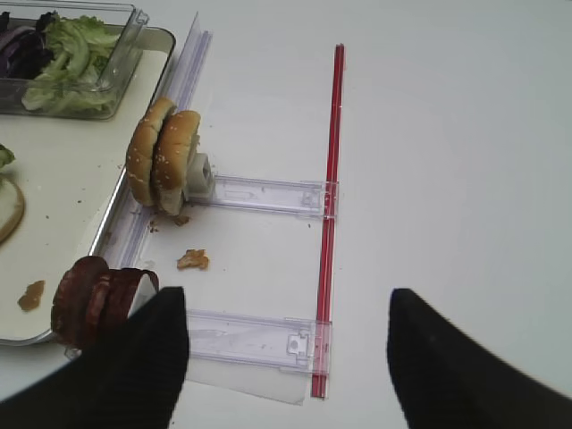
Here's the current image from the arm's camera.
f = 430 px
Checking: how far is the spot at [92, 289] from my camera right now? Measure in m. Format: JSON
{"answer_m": 0.289}
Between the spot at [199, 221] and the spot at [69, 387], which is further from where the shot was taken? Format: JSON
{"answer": "spot at [199, 221]"}
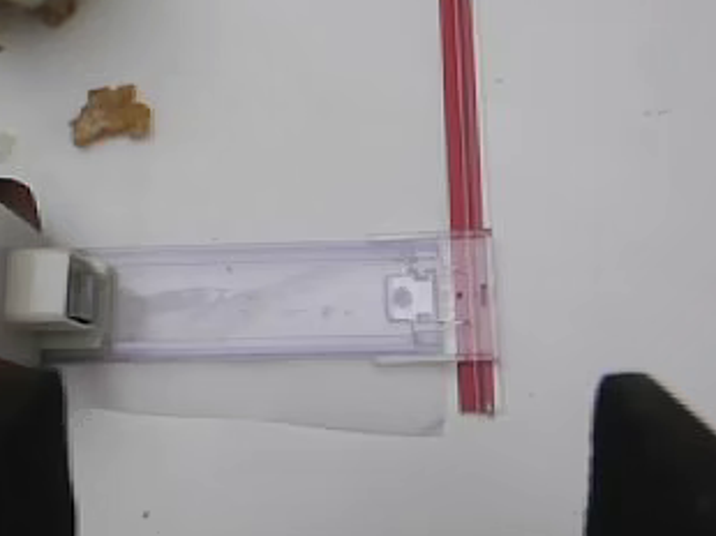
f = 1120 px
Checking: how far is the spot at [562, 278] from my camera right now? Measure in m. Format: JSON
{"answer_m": 0.336}
